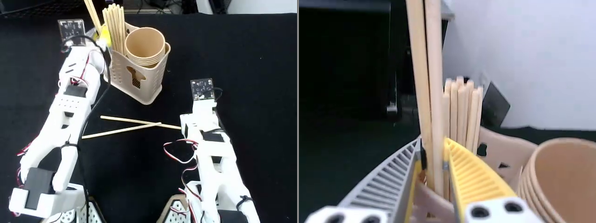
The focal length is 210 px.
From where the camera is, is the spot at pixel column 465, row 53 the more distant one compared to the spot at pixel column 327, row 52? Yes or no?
Yes
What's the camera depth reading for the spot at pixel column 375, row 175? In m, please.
0.09 m
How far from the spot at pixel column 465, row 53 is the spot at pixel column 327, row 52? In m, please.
1.20 m
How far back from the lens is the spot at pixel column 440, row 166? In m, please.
0.12 m
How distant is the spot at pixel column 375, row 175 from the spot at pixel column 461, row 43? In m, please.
1.53 m
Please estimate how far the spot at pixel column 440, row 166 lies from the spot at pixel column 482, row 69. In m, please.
1.27 m
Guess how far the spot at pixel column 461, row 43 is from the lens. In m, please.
1.53 m
